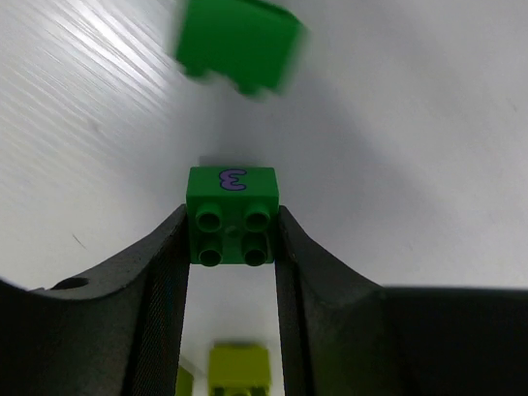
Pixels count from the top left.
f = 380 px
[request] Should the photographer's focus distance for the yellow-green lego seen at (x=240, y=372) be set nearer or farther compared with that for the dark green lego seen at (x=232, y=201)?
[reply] Farther
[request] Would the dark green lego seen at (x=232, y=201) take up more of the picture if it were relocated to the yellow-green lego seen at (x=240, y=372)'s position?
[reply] No
